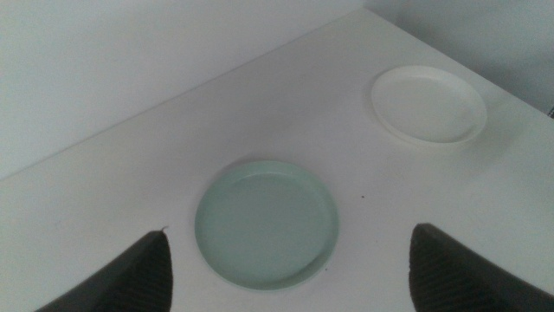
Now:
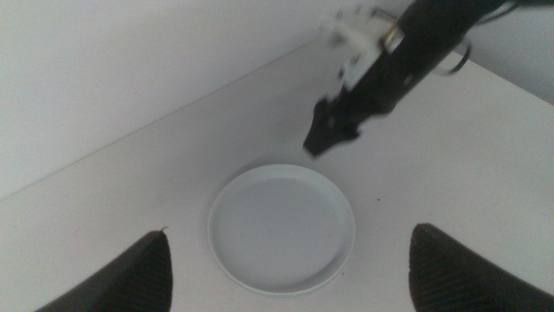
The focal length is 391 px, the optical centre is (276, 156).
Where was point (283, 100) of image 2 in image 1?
[273, 97]
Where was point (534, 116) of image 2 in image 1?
[519, 118]
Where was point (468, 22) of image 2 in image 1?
moved
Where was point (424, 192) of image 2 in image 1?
[409, 191]
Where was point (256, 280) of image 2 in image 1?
[241, 275]
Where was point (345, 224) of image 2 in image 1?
[331, 221]
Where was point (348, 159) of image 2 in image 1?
[335, 156]
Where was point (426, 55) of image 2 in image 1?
moved
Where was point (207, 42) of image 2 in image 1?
[197, 37]
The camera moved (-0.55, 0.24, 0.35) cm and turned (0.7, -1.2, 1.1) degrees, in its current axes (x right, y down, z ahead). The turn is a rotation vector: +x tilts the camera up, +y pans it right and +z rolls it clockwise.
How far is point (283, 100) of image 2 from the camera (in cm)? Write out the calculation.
Same point in image 1: (273, 97)
Lens distortion: small
With the camera's turn undone = (273, 97) rotated by (-0.7, 1.2, -1.1) degrees = (280, 102)
Shift in x = 280 - 283 = -3 px, too small to triangulate
Estimated depth ≈ 73.1 cm
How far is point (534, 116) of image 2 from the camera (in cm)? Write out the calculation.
Same point in image 1: (519, 118)
Lens distortion: small
With the camera's turn undone = (519, 118) rotated by (-0.7, 1.2, -1.1) degrees = (529, 118)
Shift in x = 529 - 534 = -5 px, too small to triangulate
Estimated depth ≈ 66.5 cm
